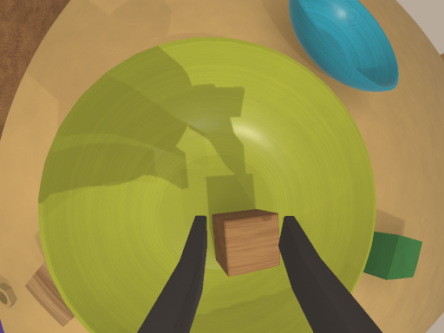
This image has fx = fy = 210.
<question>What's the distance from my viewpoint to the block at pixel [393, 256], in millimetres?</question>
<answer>146 mm</answer>
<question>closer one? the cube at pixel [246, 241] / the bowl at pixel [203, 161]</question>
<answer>The cube</answer>
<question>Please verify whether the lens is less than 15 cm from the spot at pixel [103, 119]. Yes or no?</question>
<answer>Yes</answer>
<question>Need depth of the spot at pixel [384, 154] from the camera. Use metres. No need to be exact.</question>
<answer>0.20 m</answer>
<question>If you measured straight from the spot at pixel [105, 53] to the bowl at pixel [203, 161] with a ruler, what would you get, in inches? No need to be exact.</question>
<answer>5 in</answer>
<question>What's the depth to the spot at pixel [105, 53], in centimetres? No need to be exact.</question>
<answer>13 cm</answer>
